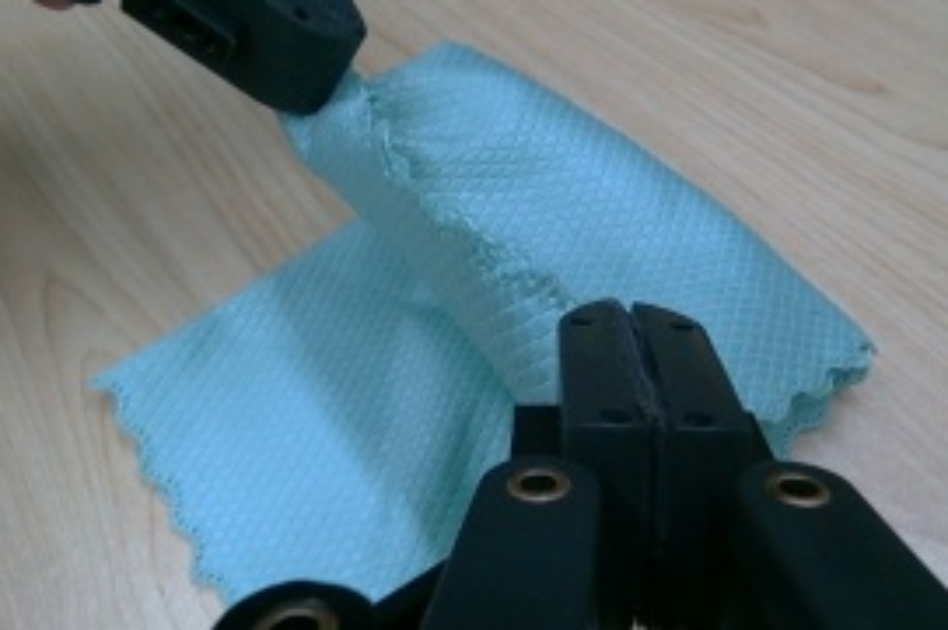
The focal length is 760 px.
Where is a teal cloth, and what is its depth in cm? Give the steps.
Pixel: (313, 411)
Edge pixels: (122, 424), (717, 207)
Span in the image = √((717 - 122)² + (424 - 207)²) = 633 px
True span ≈ 14.5 cm
Depth = focal length × true span / span in the image = 760 × 14.5 / 633 = 17.4 cm
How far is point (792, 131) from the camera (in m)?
0.22
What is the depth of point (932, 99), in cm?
22.9
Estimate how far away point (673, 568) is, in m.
0.07
